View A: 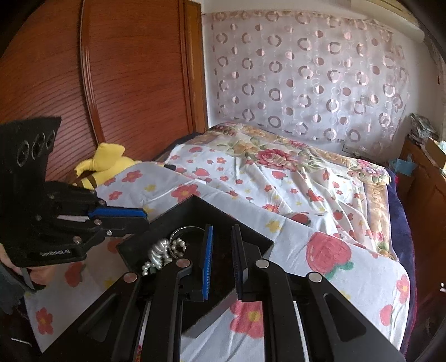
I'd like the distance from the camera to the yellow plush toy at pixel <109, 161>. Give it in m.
0.573 m.
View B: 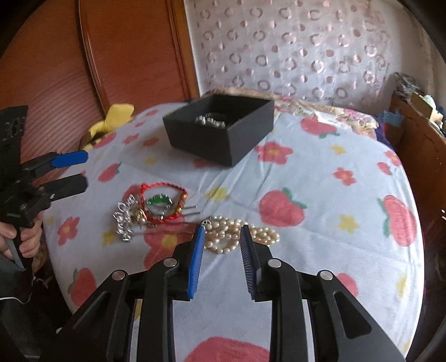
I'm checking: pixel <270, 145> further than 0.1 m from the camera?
Yes.
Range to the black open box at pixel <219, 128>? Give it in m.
0.180 m.
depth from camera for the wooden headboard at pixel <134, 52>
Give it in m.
0.681 m.
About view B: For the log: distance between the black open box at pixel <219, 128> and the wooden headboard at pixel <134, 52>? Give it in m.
1.038 m.
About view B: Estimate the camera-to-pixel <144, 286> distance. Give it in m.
0.064 m.
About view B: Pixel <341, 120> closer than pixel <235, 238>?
No.
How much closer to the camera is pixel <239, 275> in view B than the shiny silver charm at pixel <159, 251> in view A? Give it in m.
0.064 m.
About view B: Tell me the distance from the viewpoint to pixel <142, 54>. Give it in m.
0.736 m.
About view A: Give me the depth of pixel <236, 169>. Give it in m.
0.874 m.
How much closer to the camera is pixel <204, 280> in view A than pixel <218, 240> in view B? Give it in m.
0.078 m.
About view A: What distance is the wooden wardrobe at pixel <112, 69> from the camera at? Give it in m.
0.566 m.
